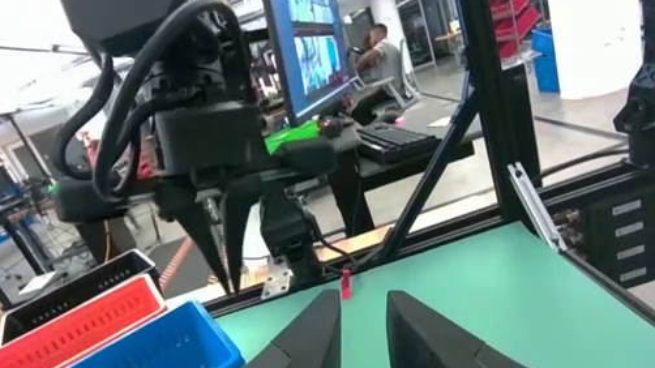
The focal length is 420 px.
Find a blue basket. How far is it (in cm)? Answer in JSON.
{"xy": [544, 61], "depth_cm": 469.5}
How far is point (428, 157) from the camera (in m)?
1.02
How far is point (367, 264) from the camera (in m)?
0.71
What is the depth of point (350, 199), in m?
1.12
